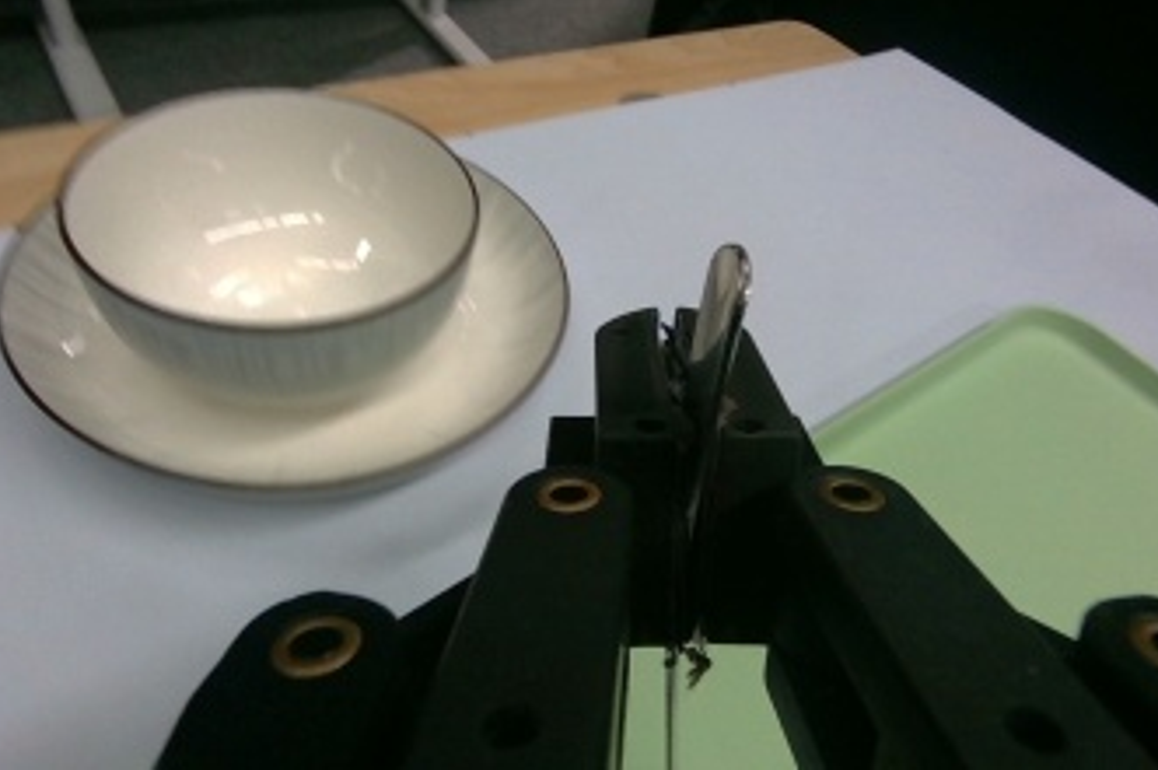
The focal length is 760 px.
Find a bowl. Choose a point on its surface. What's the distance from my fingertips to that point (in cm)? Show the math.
Where the fingertips would meet: pixel (663, 393), depth ≈ 11.2 cm
Bowl: pixel (267, 208), depth ≈ 25.6 cm
Ahead = object depth - fingertip depth = 25.6 - 11.2 = 14.4 cm
Right of the fingertips ≈ -12.0 cm
Down from the fingertips ≈ -5.4 cm
Distance = √(ahead² + right² + down²) = √(14.4² + (-12.0)² + (-5.4)²) = 19.5 cm
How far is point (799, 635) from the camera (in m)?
0.075
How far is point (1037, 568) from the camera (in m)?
0.270
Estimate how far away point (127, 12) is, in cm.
152.3
